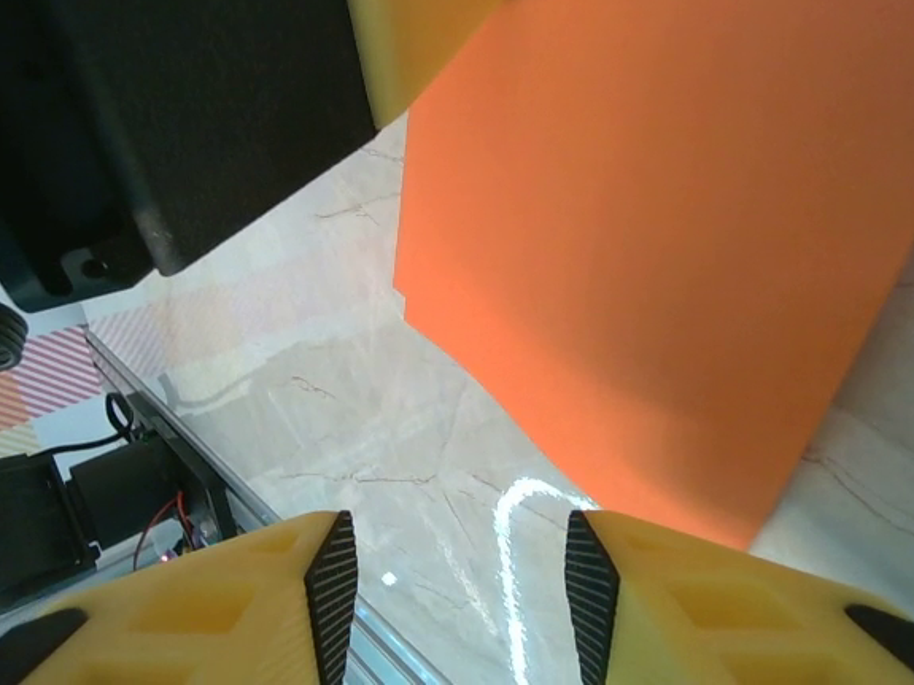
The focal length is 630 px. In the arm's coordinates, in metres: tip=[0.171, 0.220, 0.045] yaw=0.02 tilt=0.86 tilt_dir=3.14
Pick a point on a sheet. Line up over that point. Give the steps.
Sheet: at (665, 240)
Where the gripper would land: (617, 436)
Offset right in the picture: about 0.004 m
Offset up in the picture: about 0.040 m
Picture right, in the arm's axes = (cos(yaw), sin(yaw)) = (cos(0.02), sin(0.02)) = (1.000, 0.020)
Picture up, in the arm's axes = (-sin(yaw), cos(yaw)) = (-0.020, 1.000)
Move = offset right * picture right + offset up * picture up = 0.004 * (1.000, 0.020) + 0.040 * (-0.020, 1.000) = (0.003, 0.040) m
Goal = tip + move = (0.171, 0.220) + (0.003, 0.040) = (0.174, 0.260) m
Length of the move = sqrt(0.003^2 + 0.040^2) = 0.040 m
Lined up already (within 0.02 m)? 0.040 >= 0.02, so no
